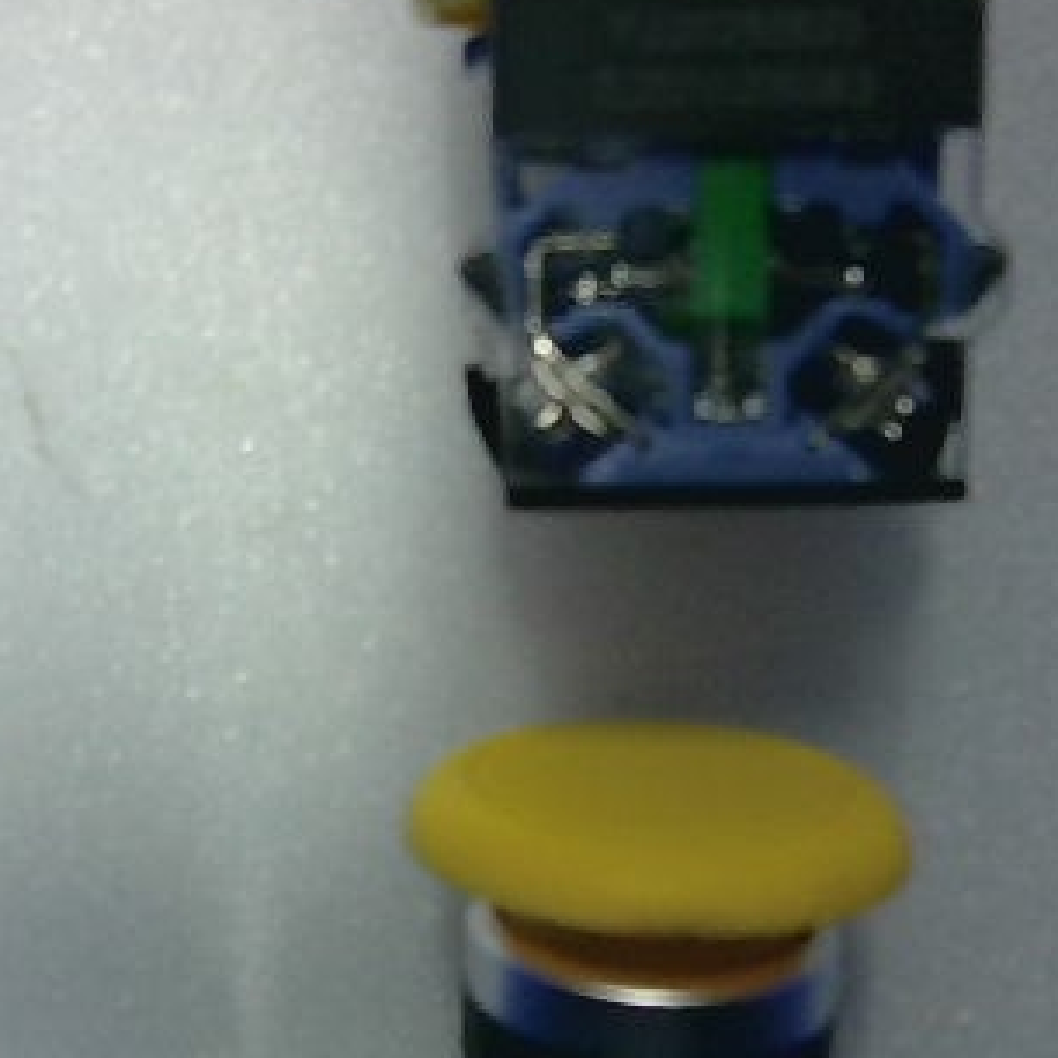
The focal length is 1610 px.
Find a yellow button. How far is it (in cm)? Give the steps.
Pixel: (688, 830)
Edge pixels: (411, 829), (903, 829)
Size in the image = 903 - 411 = 492 px
Actual size ≈ 3.9 cm
Depth = focal length · actual size / size in the image = 1610 · 3.9 / 492 = 12.8 cm
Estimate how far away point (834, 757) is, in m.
0.138
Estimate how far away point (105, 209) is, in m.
0.138
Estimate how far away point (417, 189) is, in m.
0.137
